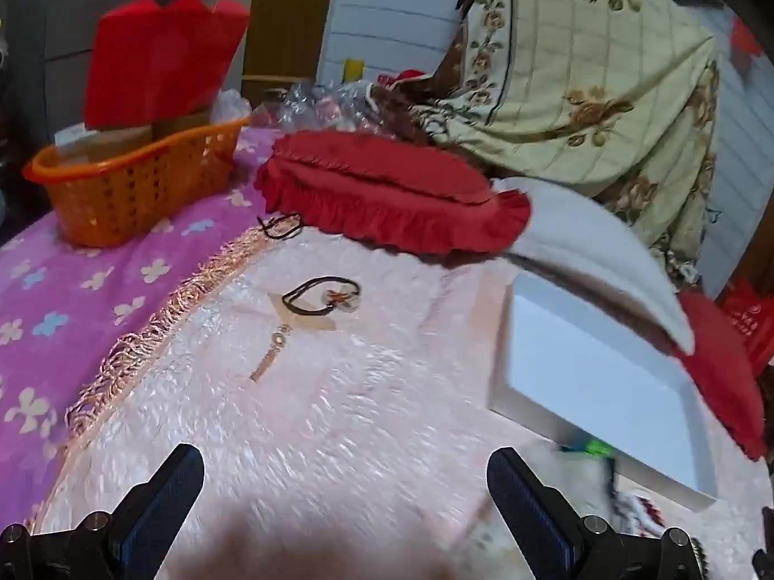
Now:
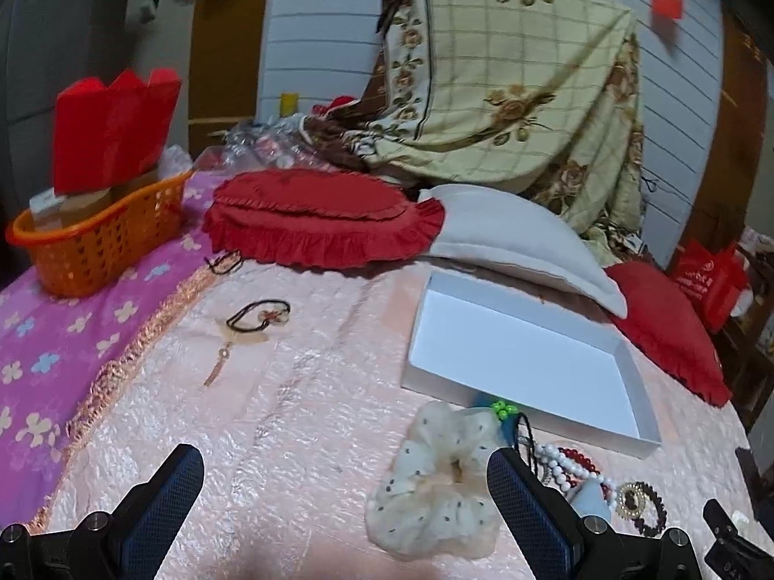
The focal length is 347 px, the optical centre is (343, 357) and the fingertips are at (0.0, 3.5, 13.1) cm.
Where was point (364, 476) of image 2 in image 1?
[449, 523]
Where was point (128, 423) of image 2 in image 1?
[145, 420]
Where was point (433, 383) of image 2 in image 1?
[525, 410]
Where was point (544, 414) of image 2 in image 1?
[627, 458]
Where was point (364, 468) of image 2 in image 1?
[450, 513]
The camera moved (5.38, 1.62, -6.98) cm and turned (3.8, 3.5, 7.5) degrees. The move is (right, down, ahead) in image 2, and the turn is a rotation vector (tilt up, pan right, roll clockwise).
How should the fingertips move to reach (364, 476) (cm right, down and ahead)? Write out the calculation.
Match in image 1: (449, 523)
Lens distortion: too large to triangulate
Depth by eye ≈ 26.6 cm
Right of the camera ≈ 1.6 cm
Down from the camera ≈ 9.5 cm
From the fingertips = (right, down, depth) − fingertips = (1.6, 9.5, 26.6) − (0.0, 3.5, 13.1) = (1.6, 6.0, 13.5) cm
Is that point where the fingertips would close? no
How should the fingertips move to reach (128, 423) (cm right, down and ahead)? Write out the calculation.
Match in image 1: (145, 420)
Lens distortion: noticeable, but triangulation still works here
Without the rotation = (145, 420) rotated by (-3.8, -3.5, -7.5) degrees = (124, 475)
Shift in y = 475 − 423 = 52 px
Pixels from centre = 475 − 357 = 118 px
Depth = (focal length × move down − pixels from centre × move ahead) ÷ shift = (347 × 1.62 − 118 × (-6.98)) ÷ 52 = (562.14 − (-823.64)) ÷ 52 = 1385.78 ÷ 52 = 26.6 cm
Right of the camera ≈ -19.5 cm
Down from the camera ≈ 6.0 cm
From the fingertips = (right, down, depth) − fingertips = (-19.5, 6.0, 26.6) − (0.0, 3.5, 13.1) = (-19.5, 2.5, 13.5) cm
Is that point where the fingertips would close? no
